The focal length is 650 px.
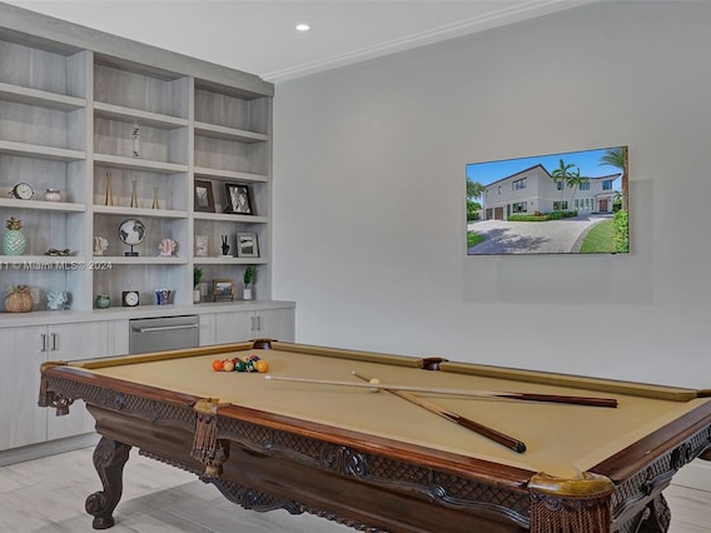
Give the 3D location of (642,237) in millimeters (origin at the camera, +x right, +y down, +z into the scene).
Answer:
(1650, -169, 3723)

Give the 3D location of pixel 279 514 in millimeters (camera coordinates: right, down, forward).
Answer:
(-358, 1173, 3053)

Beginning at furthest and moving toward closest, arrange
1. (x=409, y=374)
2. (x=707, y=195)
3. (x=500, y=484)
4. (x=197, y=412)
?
1. (x=707, y=195)
2. (x=409, y=374)
3. (x=197, y=412)
4. (x=500, y=484)

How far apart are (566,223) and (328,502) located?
97.1 inches

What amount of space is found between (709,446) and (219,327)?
3714 millimetres

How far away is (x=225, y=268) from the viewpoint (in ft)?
18.7

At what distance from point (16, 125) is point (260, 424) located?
11.4ft

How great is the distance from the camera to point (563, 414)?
197 cm

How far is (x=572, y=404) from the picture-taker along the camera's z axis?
6.88 feet

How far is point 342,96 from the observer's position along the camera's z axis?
17.1 ft

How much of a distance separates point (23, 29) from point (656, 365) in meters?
4.32

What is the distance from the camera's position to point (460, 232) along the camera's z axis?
14.7 ft

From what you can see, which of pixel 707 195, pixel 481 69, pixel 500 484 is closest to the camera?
pixel 500 484

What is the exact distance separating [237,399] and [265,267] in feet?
11.8

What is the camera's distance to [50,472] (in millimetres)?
3718

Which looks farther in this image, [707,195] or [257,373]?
[707,195]

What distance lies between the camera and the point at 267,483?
2249 millimetres

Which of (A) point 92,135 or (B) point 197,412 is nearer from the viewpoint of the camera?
(B) point 197,412

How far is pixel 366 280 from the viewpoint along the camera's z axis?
5016 mm

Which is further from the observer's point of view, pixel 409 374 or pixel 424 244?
pixel 424 244

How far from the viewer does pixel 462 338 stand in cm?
446

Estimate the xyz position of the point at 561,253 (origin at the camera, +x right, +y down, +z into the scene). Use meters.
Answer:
(1.24, -0.08, 3.91)

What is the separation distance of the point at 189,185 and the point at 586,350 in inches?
124
